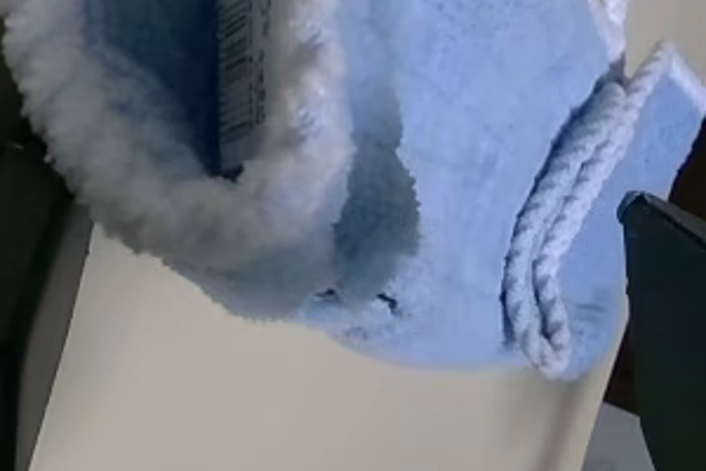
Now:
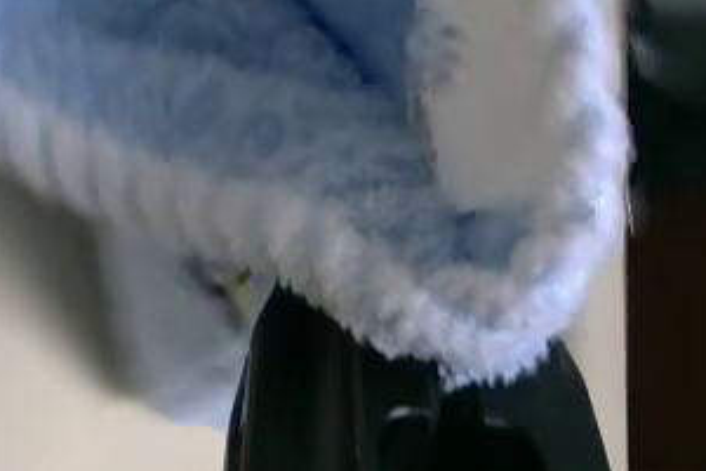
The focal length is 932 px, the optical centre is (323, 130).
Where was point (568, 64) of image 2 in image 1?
moved
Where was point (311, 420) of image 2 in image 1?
on the gripper
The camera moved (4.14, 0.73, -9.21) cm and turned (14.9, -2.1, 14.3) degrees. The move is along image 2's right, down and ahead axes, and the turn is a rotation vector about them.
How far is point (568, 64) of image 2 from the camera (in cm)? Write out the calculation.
In image 1: it moved, so can't triangulate
Depth ≈ 8.8 cm
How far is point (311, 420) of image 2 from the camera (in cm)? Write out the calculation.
In image 1: it moves with the camera, so can't triangulate
Depth ≈ 8.8 cm
